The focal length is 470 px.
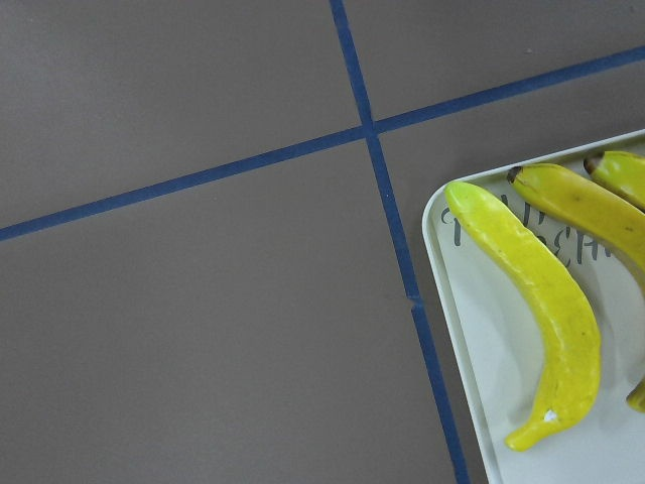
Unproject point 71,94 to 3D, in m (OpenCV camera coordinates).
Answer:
(-0.203, -0.121, 0.376)

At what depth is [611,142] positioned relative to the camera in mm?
340

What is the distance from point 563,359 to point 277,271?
0.22 m

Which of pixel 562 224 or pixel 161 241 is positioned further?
pixel 161 241

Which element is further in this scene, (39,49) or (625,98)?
(39,49)

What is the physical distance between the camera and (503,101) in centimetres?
35.0

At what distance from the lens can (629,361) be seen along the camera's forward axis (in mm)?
347

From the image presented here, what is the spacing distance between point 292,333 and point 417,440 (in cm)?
12.6

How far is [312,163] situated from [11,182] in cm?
24.8

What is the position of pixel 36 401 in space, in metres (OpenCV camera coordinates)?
(-0.237, 0.130, 0.386)

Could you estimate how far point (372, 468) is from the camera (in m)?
0.36

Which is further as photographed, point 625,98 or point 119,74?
point 119,74

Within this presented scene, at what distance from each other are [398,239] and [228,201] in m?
0.14

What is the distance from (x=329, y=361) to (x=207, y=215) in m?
0.15

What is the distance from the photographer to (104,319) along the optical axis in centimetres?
37.9

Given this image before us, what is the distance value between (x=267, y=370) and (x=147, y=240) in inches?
5.54

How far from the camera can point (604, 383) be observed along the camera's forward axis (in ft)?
1.14

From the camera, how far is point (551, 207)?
0.33m

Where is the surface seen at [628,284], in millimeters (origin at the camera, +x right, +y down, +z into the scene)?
(227, 30, 347)

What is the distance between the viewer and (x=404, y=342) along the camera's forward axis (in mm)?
359

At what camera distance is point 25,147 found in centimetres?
38.1
